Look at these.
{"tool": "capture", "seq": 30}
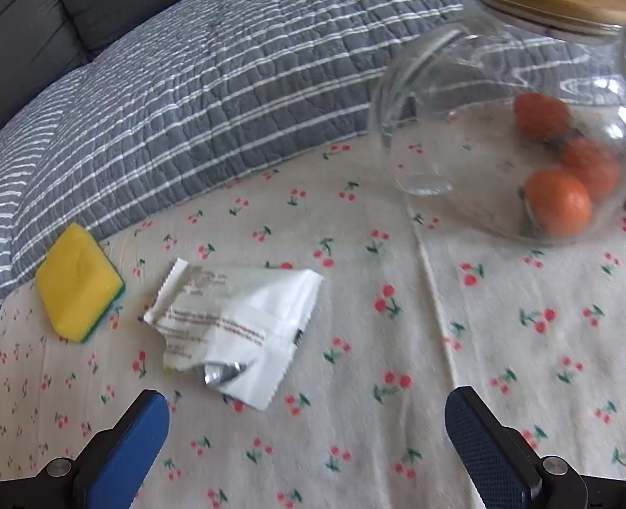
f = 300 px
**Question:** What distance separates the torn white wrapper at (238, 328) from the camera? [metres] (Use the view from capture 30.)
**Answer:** About 0.162 m

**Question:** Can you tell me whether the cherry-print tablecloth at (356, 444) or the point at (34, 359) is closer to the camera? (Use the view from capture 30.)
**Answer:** The cherry-print tablecloth at (356, 444)

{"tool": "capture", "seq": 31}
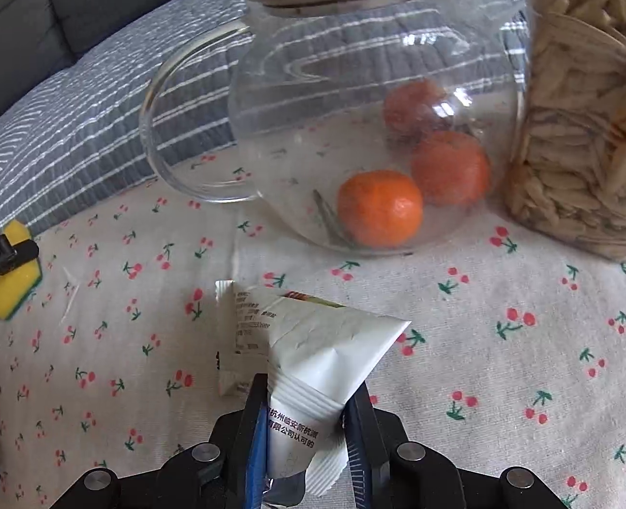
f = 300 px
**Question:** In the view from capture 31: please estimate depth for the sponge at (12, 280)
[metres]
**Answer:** About 0.214 m

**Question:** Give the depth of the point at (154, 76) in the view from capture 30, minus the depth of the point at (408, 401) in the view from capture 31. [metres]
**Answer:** 0.162 m

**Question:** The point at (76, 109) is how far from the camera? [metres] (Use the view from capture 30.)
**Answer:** About 0.358 m

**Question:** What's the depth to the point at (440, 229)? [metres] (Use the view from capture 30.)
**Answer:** About 0.180 m

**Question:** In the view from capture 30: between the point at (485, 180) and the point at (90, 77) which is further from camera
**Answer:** The point at (90, 77)

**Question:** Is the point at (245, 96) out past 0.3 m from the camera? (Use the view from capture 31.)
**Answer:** No

